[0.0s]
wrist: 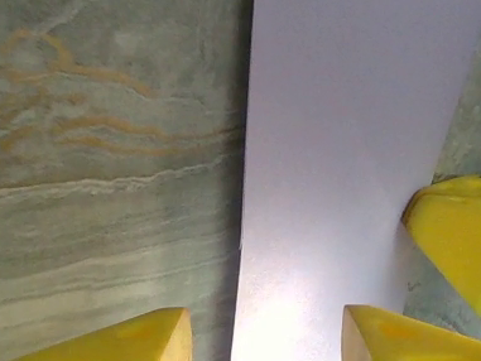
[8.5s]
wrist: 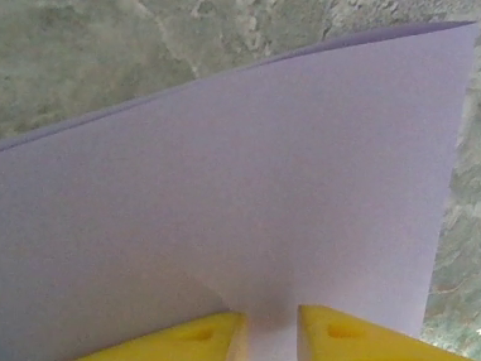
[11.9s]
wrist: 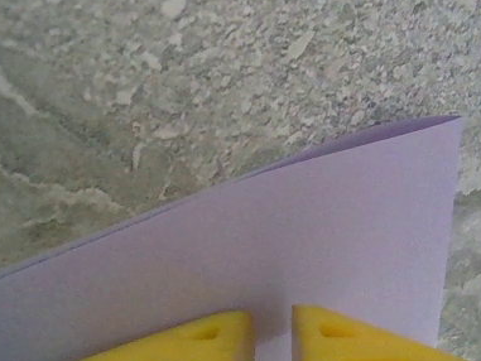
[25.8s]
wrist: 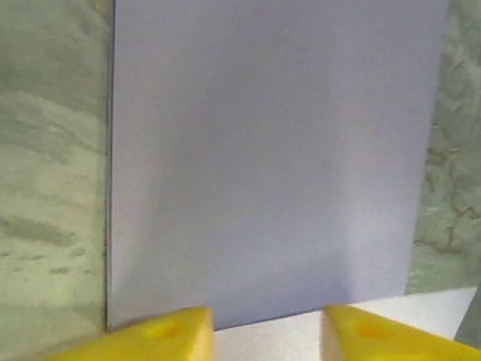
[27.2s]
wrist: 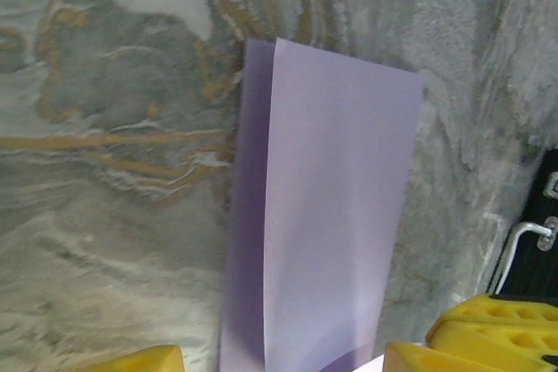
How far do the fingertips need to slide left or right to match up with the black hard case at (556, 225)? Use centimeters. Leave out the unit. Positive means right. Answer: 27.8
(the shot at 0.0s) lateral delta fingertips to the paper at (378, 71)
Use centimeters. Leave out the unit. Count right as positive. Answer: 3.0
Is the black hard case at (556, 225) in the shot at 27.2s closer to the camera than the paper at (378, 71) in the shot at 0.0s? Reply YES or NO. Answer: NO
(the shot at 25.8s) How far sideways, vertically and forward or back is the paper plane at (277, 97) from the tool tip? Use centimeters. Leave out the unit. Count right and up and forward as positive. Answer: (0.3, 3.4, 3.6)
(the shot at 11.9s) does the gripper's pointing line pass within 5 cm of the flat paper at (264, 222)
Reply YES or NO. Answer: YES
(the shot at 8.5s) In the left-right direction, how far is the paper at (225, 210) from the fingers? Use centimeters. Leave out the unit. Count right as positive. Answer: -0.6
